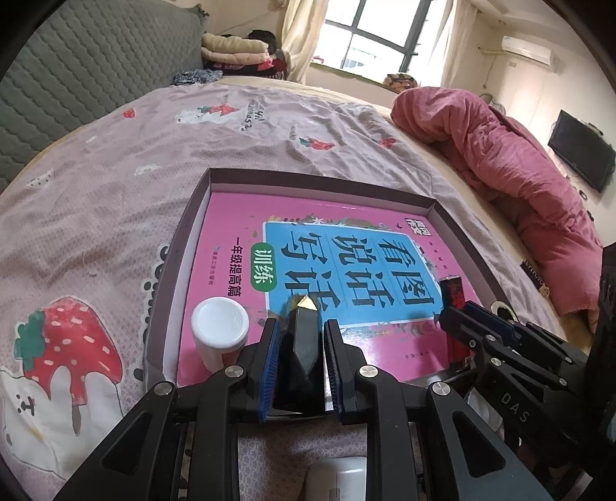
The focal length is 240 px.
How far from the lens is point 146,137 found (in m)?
0.310

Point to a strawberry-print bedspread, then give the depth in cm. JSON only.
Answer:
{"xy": [116, 185], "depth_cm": 20.7}

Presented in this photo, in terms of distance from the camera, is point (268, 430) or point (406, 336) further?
point (406, 336)

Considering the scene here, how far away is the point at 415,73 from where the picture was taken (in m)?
2.223

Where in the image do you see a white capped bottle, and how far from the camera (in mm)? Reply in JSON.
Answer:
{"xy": [220, 328], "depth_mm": 97}

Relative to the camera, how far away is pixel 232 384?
7.1cm

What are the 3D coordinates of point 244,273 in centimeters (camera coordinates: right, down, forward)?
(-4.6, 0.7, 17.8)

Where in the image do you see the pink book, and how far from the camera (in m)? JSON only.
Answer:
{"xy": [231, 231], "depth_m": 0.206}

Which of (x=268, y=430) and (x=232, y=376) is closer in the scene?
(x=232, y=376)

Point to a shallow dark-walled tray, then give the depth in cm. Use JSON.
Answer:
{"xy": [454, 227], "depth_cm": 26.5}

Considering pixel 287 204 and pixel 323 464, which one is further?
pixel 287 204

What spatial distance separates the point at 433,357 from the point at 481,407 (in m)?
0.062

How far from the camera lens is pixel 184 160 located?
0.282 m

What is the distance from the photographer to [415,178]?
17.37 inches

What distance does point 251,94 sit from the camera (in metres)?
0.605

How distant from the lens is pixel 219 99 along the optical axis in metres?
0.534

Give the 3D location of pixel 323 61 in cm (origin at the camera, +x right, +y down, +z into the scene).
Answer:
(26.7, -279.7, 237.9)

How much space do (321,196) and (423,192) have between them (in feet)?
0.874

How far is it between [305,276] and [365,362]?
109 mm

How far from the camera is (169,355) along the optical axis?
0.114m
